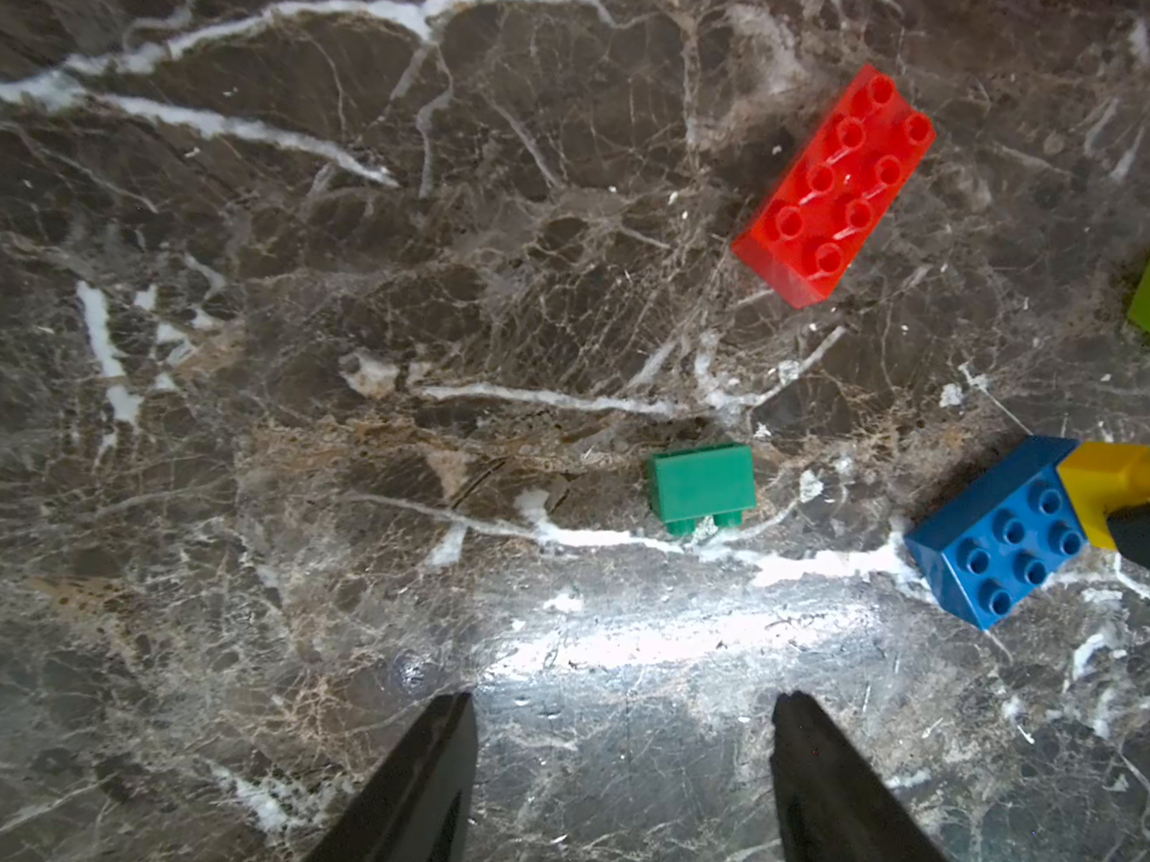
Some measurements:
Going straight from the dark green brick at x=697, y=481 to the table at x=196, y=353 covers 0.153 meters.
